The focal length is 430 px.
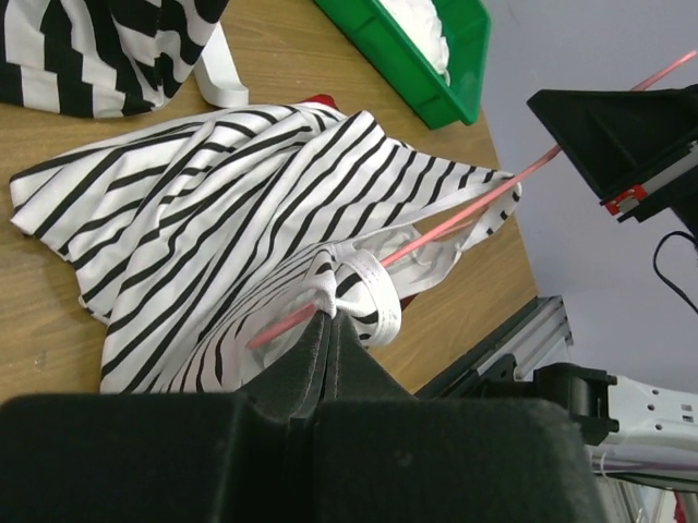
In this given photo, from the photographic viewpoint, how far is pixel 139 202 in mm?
259

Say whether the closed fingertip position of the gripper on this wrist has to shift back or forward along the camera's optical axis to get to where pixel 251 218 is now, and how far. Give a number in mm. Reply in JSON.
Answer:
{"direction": "forward", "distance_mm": 142}

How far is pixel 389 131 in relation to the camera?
1.720 feet

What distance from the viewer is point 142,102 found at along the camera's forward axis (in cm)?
29.0

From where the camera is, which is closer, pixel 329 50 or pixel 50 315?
pixel 50 315

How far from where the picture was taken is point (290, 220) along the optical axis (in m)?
0.311

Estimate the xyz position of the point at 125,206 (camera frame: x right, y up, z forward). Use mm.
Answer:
(-135, 36, 254)

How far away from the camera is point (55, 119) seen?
0.275m

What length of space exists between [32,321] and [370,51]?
44.0 cm

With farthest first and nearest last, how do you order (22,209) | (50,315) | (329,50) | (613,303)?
(613,303) → (329,50) → (50,315) → (22,209)

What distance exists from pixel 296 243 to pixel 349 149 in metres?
0.098

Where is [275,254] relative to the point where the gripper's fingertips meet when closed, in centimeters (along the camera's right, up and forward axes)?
(-4.7, 2.7, 15.0)

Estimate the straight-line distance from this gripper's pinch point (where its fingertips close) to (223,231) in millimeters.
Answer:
164

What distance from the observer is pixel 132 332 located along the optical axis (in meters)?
0.250

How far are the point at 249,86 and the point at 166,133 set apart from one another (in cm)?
11.8

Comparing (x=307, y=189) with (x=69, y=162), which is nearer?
(x=69, y=162)

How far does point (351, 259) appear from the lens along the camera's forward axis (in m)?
0.162

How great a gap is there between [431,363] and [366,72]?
356mm

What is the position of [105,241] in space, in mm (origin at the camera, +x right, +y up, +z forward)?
(-145, 15, 249)

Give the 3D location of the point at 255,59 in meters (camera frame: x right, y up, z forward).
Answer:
(-0.091, 0.196, 0.401)

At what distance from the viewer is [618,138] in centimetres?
24.8

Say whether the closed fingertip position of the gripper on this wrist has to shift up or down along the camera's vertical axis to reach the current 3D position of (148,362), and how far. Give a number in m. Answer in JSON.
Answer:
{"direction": "down", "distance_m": 0.039}

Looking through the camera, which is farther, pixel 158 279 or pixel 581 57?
pixel 581 57

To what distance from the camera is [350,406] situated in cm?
3.3

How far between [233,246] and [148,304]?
0.206ft

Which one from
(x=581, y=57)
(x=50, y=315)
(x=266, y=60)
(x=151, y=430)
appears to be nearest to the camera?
(x=151, y=430)

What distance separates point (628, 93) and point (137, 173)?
0.954 feet
